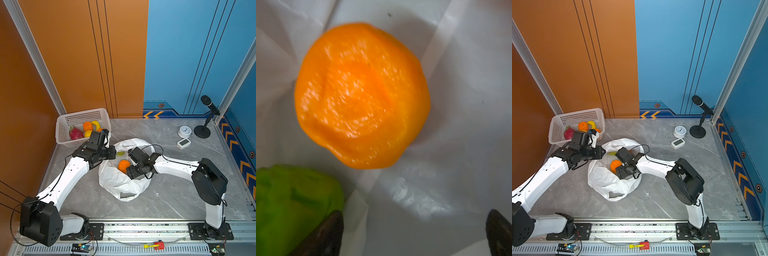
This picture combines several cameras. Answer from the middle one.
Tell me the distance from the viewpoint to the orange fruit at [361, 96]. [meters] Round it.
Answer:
The camera sees the orange fruit at [361, 96] at a depth of 0.09 meters.
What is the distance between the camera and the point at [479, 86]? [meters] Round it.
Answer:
The depth at the point at [479, 86] is 0.11 meters.
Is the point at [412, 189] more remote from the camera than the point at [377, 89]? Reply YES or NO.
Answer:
YES
